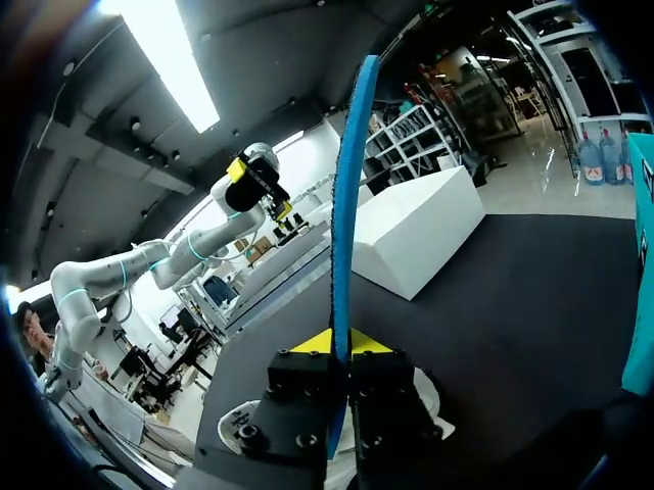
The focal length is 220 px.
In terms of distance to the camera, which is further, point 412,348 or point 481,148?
point 481,148

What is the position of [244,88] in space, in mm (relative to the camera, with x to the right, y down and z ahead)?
(-1657, -2766, 2572)

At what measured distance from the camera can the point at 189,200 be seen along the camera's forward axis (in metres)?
3.902

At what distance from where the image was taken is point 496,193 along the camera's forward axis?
2.026 meters

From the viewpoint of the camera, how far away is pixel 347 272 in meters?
0.086

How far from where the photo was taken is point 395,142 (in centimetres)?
356.1

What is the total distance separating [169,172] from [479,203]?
424.4 cm

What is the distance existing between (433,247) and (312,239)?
1414 mm

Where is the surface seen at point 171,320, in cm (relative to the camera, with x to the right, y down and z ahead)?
(-406.9, 163.3, 370.2)

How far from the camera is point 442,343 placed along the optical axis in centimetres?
26.5

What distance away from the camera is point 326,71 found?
10.927 ft

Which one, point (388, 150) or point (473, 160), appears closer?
point (473, 160)

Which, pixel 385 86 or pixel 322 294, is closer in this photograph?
pixel 322 294

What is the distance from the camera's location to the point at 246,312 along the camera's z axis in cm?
110.0

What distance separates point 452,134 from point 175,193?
564.9 cm

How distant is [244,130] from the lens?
3981mm

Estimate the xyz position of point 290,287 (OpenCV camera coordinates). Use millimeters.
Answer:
(-261, 181, 1050)

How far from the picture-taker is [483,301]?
27.3cm

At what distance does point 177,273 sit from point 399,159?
15.704ft

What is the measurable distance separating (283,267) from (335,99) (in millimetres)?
4447

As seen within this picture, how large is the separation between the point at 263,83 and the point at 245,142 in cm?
162.7

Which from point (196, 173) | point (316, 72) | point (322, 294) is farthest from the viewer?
point (196, 173)

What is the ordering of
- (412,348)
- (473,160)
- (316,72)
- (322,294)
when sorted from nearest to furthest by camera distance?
1. (412,348)
2. (322,294)
3. (473,160)
4. (316,72)
